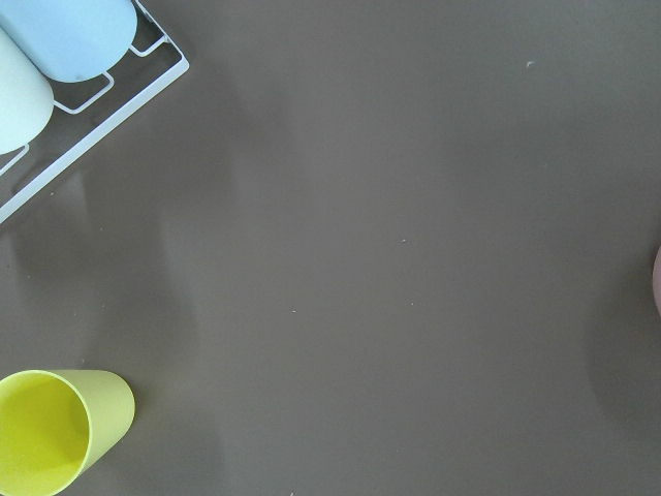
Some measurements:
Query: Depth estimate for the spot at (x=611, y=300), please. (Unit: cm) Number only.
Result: 36.0
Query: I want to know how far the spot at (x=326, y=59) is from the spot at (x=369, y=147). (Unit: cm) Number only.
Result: 8.1
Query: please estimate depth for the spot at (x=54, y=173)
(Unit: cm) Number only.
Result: 38.3
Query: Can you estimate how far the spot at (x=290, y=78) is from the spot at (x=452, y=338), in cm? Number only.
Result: 24.2
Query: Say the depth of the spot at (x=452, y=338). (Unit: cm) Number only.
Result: 36.1
